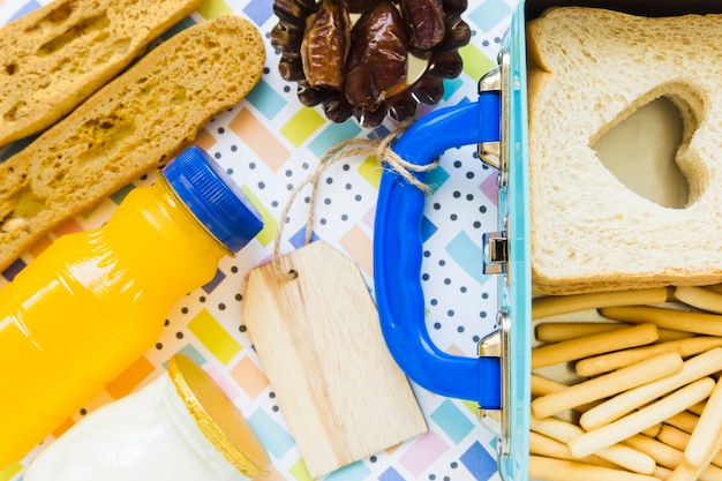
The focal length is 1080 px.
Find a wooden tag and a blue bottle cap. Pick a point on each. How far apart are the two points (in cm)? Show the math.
Wooden tag: at (328, 359), depth: about 39.8 cm
Blue bottle cap: at (213, 197), depth: about 35.7 cm
Difference in the image plane: about 6.9 cm
Depth difference = 39.8 - 35.7 = 4.1 cm
Total distance = sqrt(difference in the image plane^2 + depth difference^2) = sqrt(6.9^2 + 4.1^2) = 8.0 cm
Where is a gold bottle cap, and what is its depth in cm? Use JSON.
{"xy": [218, 418], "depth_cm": 36.2}
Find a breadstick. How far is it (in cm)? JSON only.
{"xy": [608, 384], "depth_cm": 38.0}
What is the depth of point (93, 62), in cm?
39.0
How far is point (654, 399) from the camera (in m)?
0.39
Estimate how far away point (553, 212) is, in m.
0.37
